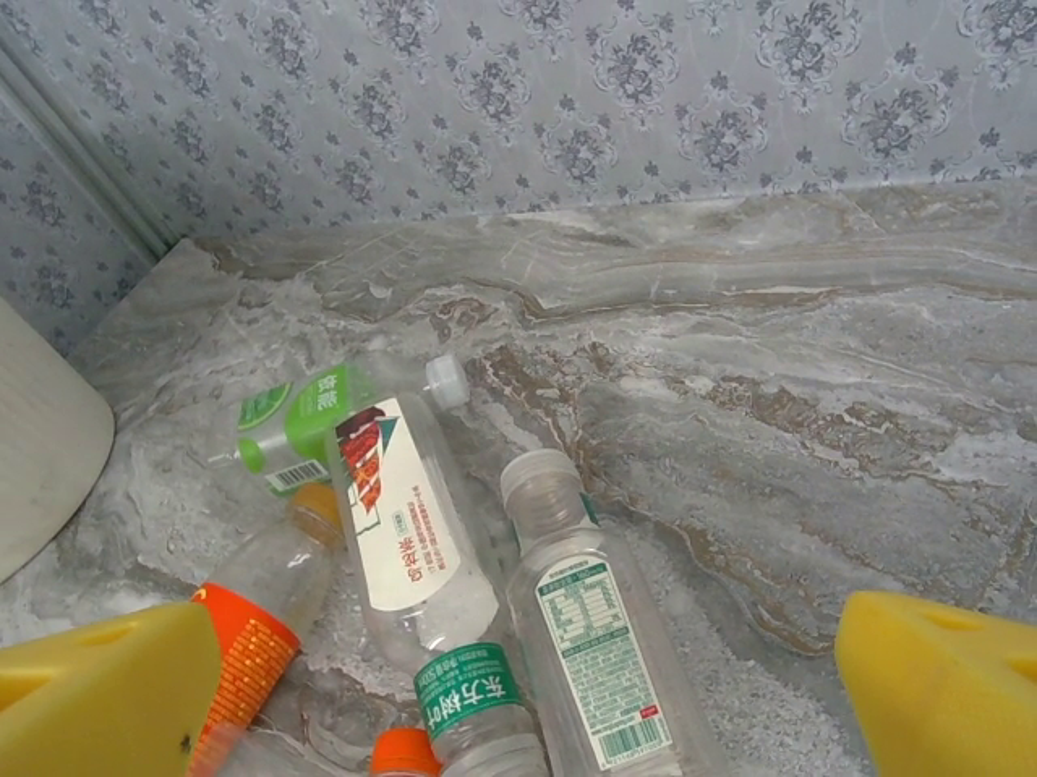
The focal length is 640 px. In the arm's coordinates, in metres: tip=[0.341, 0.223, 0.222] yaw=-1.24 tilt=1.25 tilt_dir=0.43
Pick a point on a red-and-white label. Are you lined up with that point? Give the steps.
Red-and-white label: at (397, 526)
Going straight down, the gripper lands: below the image
Offset right in the image ≈ -0.099 m
Offset up in the image ≈ 0.121 m
Image right, in the arm's axes = (cos(yaw), sin(yaw)) = (cos(-1.24), sin(-1.24)) = (0.325, -0.946)
Image up, in the arm's axes = (-sin(yaw), cos(yaw)) = (0.946, 0.325)
Move = offset right · image right + offset up · image up = -0.099 · (0.325, -0.946) + 0.121 · (0.946, 0.325) = (0.082, 0.133) m
Target = tip + move = (0.341, 0.223) + (0.082, 0.133) = (0.423, 0.356) m
Distance to move = √(0.082² + 0.133²) = 0.156 m
Lined up (within 0.02 m)? 0.156 ≥ 0.02, so no
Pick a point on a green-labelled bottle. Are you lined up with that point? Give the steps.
Green-labelled bottle: at (308, 424)
Going straight down, the gripper lands: below the image
Offset right in the image ≈ -0.170 m
Offset up in the image ≈ 0.209 m
Image right, in the arm's axes = (cos(yaw), sin(yaw)) = (cos(-1.24), sin(-1.24)) = (0.325, -0.946)
Image up, in the arm's axes = (-sin(yaw), cos(yaw)) = (0.946, 0.325)
Move = offset right · image right + offset up · image up = -0.170 · (0.325, -0.946) + 0.209 · (0.946, 0.325) = (0.142, 0.229) m
Target = tip + move = (0.341, 0.223) + (0.142, 0.229) = (0.483, 0.452) m
Distance to move = √(0.142² + 0.229²) = 0.269 m
Lined up (within 0.02 m)? 0.269 ≥ 0.02, so no
